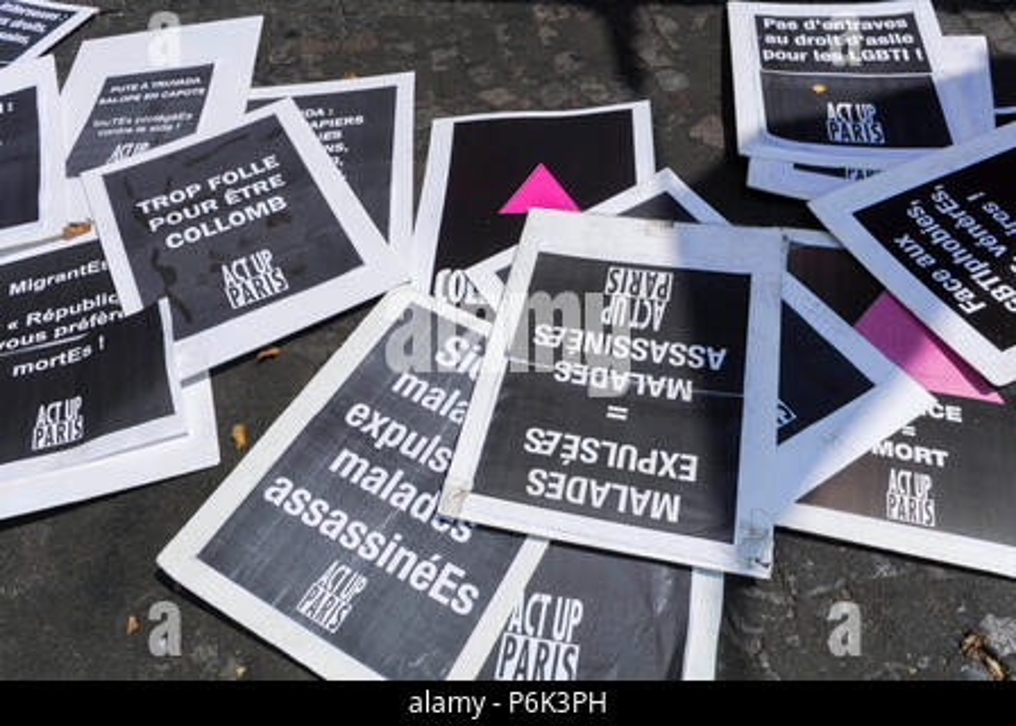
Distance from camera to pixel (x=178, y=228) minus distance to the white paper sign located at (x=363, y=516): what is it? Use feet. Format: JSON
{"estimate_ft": 0.9}
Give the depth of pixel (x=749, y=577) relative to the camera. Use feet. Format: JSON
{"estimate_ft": 4.4}
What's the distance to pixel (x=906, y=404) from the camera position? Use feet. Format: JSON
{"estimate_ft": 4.7}
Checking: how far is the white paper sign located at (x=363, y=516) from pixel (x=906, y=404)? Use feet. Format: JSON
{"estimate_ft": 2.6}
